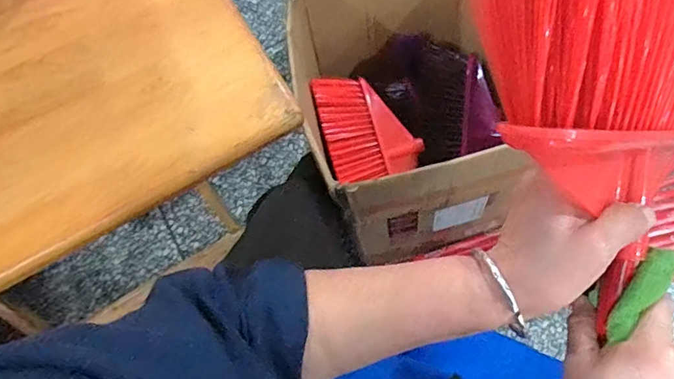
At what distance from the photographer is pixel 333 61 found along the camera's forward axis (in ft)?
3.161

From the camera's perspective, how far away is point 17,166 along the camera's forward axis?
0.453 meters

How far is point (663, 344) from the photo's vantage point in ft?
0.901

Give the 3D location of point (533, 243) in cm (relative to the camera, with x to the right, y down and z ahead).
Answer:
(11.2, 3.1, 26.4)

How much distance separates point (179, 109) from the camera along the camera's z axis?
18.11 inches

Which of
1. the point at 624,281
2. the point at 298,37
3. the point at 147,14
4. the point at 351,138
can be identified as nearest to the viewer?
the point at 624,281

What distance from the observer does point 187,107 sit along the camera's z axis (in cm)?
46.0

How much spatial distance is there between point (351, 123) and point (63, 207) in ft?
1.786

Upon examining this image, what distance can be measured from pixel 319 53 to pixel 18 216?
0.617 meters

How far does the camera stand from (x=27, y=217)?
43.6cm

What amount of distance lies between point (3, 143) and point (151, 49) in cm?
15.4

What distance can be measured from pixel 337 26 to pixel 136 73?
49.3 centimetres

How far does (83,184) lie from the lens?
0.448 meters

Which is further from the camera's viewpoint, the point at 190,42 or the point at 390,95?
the point at 390,95

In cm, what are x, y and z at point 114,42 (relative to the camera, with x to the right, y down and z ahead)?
(-21.9, -14.7, 49.1)

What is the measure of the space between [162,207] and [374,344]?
3.117ft

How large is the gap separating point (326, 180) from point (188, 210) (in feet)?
1.972

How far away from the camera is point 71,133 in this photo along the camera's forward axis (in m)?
0.462

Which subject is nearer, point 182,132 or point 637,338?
point 637,338

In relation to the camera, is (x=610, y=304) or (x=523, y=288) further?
(x=610, y=304)

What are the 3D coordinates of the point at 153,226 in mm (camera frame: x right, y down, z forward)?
(-419, 82, 1161)

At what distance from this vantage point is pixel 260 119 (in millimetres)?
448

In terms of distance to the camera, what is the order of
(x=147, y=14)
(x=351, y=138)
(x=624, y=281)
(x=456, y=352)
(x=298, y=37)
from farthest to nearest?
(x=351, y=138) → (x=298, y=37) → (x=147, y=14) → (x=456, y=352) → (x=624, y=281)
